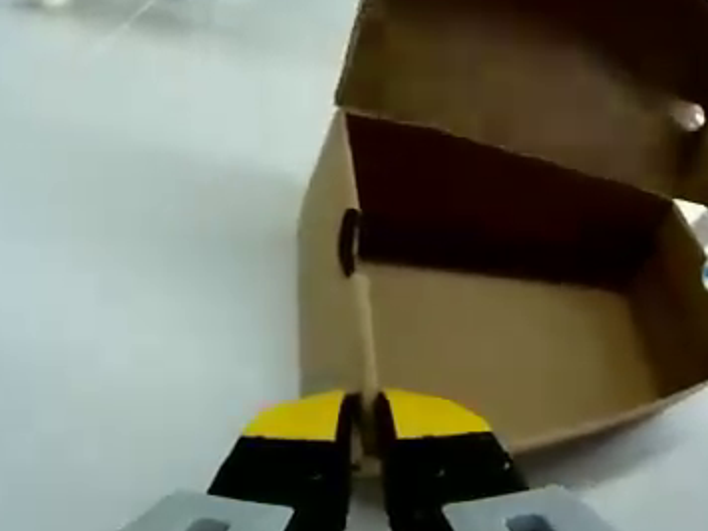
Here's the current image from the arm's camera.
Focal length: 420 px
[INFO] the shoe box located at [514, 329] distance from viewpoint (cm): 24.2
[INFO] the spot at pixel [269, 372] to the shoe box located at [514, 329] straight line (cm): 14.4
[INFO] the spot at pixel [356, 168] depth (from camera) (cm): 21.3
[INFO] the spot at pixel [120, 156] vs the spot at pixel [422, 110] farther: spot at pixel [120, 156]
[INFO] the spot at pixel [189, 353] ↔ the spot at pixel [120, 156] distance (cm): 14.4
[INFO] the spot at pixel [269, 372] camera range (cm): 20.4
